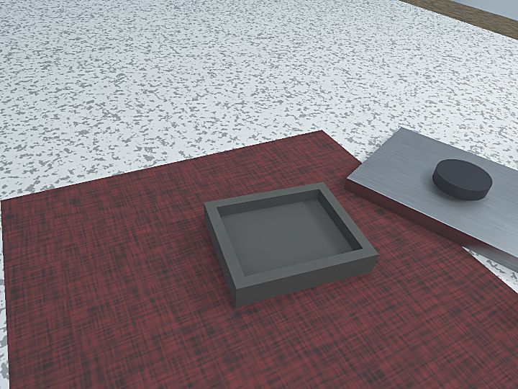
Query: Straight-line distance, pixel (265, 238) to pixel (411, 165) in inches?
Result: 7 inches
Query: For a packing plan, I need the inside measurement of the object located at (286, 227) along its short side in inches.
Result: 3 inches
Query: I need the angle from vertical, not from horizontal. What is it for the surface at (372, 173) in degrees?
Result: 90 degrees
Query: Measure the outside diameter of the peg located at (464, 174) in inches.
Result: 2 inches
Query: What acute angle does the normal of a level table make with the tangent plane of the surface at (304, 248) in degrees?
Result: 90 degrees
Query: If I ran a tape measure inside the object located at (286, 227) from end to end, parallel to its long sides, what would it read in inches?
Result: 4 inches
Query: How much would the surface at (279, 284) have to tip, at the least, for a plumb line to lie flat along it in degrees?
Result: 0 degrees
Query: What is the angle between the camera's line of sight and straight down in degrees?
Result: 51 degrees
